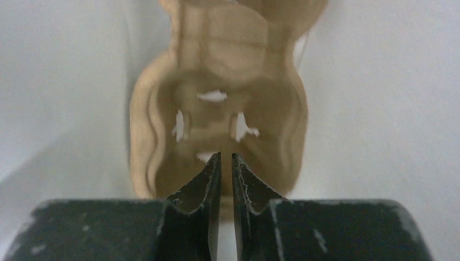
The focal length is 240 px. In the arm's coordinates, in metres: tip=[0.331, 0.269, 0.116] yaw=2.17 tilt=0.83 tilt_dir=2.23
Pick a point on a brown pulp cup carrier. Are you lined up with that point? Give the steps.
Brown pulp cup carrier: at (225, 59)
Spot straight below the gripper: (173, 117)
Error right in the image: about 0.042 m
Error up in the image: about 0.035 m
Image right, in the arm's axes = (cos(yaw), sin(yaw)) = (cos(2.17), sin(2.17)) = (-0.564, 0.826)
Image up, in the arm's axes = (-sin(yaw), cos(yaw)) = (-0.826, -0.564)
Move = error right * image right + error up * image up = 0.042 * (-0.564, 0.826) + 0.035 * (-0.826, -0.564) = (-0.053, 0.015) m
New position = tip + move = (0.331, 0.269) + (-0.053, 0.015) = (0.278, 0.284) m
Distance to move = sqrt((-0.053)^2 + 0.015^2) = 0.055 m
Lined up (within 0.02 m)? 0.055 >= 0.02, so no
